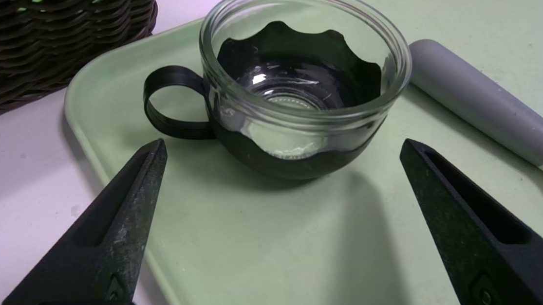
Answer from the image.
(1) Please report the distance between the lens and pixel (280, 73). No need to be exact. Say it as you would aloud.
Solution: Fifteen centimetres.
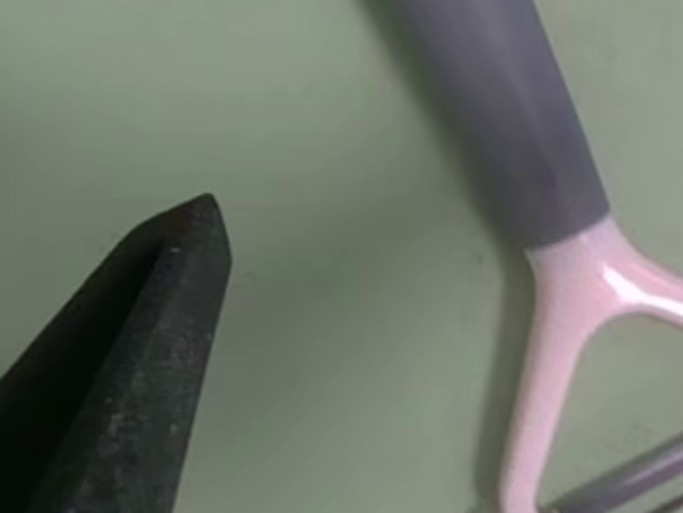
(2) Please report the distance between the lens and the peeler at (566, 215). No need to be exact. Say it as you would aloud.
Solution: Twenty centimetres.
